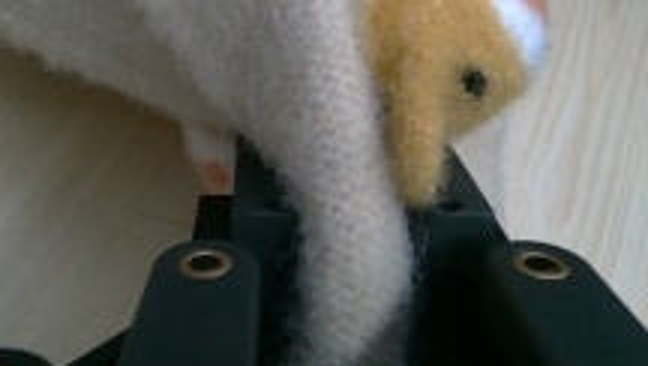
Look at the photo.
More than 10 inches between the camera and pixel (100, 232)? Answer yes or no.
No
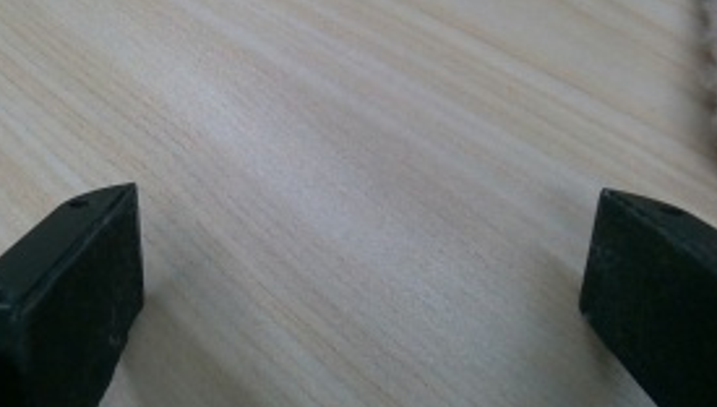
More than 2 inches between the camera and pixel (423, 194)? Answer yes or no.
Yes
